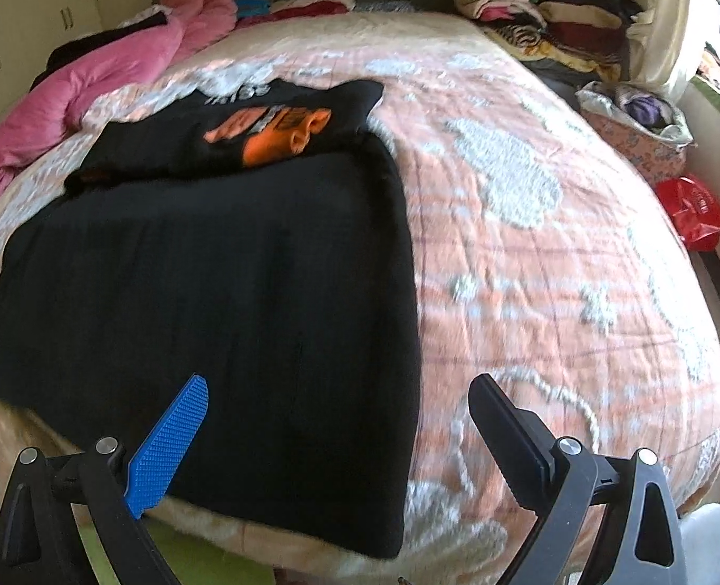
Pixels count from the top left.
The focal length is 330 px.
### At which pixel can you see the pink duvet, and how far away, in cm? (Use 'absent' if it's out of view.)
(104,84), 48.9 cm

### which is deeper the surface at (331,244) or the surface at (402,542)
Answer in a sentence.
Checking the surface at (331,244) against the surface at (402,542), the farther from the camera turns out to be the surface at (331,244).

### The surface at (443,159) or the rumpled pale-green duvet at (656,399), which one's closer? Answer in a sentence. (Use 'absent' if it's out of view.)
absent

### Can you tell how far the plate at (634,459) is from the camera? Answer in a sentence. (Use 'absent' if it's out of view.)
absent

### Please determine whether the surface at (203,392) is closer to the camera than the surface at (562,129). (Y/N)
Y

